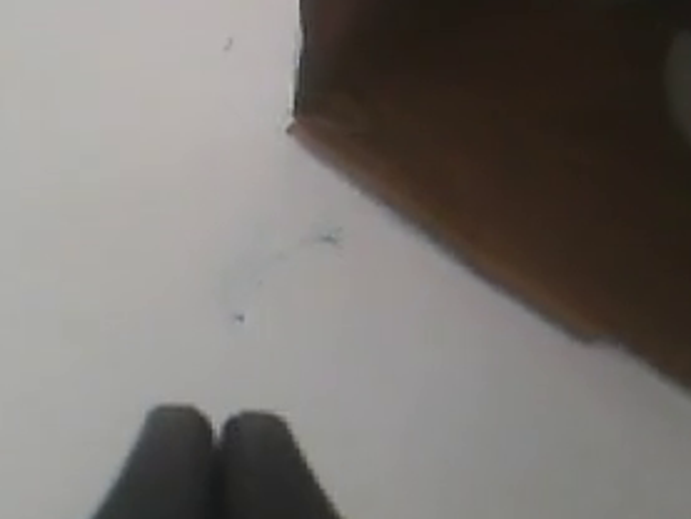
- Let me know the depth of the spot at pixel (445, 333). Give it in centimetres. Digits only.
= 32.5
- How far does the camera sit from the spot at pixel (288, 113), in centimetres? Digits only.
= 35.0
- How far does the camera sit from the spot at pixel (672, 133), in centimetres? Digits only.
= 36.3
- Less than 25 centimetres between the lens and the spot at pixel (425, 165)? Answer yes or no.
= No
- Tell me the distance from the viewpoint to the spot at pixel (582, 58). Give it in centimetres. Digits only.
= 37.0
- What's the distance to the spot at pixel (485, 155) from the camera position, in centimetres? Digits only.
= 34.7
